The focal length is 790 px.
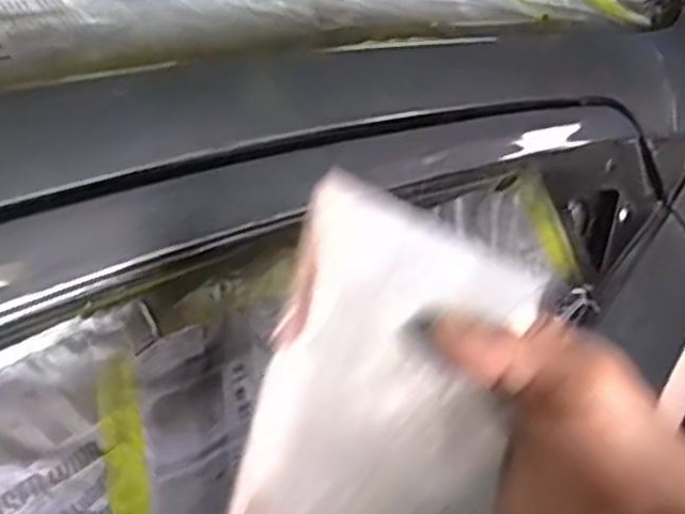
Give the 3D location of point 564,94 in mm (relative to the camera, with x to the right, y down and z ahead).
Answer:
(188, -137, 633)

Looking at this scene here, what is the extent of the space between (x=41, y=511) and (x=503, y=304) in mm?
207

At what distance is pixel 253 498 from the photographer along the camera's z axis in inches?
12.25

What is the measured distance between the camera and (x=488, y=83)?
55.0 centimetres

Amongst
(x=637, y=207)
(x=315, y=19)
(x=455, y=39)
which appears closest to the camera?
(x=315, y=19)

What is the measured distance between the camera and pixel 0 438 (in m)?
0.34

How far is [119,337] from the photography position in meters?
0.37

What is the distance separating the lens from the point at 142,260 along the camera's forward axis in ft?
1.20

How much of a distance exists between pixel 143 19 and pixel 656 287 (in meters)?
0.60

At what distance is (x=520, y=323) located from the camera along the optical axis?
1.077ft

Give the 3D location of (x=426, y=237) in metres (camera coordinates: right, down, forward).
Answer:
(0.036, -0.009, 0.324)

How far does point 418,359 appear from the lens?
32.4 cm

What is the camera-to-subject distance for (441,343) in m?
0.32

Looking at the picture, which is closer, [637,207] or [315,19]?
[315,19]

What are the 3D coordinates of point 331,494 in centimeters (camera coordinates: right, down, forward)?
(-0.2, 9.0, 31.6)

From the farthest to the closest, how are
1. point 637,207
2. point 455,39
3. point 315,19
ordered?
point 637,207
point 455,39
point 315,19

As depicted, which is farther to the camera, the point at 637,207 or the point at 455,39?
the point at 637,207

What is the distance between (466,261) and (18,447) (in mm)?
192

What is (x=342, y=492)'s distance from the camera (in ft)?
1.04

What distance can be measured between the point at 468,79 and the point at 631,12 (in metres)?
0.46

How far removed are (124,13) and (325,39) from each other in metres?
0.12

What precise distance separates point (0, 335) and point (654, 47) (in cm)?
69.2
